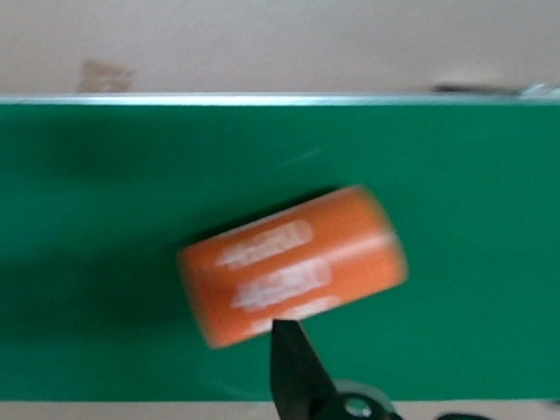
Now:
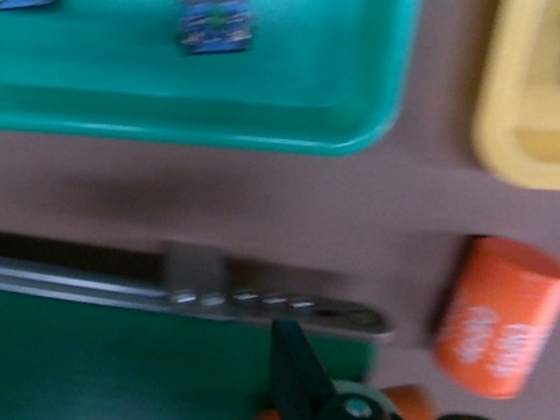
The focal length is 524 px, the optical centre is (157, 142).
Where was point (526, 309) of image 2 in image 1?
out of view
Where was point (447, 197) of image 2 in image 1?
out of view
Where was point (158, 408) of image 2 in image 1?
[520, 231]
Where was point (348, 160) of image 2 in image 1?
out of view
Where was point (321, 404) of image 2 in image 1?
on the gripper
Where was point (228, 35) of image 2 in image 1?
out of view
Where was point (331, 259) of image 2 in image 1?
out of view
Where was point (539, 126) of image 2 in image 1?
out of view
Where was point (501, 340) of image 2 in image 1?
out of view
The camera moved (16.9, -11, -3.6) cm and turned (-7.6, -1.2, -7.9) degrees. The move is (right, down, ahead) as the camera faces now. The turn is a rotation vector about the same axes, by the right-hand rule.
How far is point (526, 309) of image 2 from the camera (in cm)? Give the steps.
Match in image 1: out of view, so can't triangulate
Depth by eye ≈ 27.7 cm
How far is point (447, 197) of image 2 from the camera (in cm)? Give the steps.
Match in image 1: out of view, so can't triangulate
Depth by eye ≈ 30.4 cm
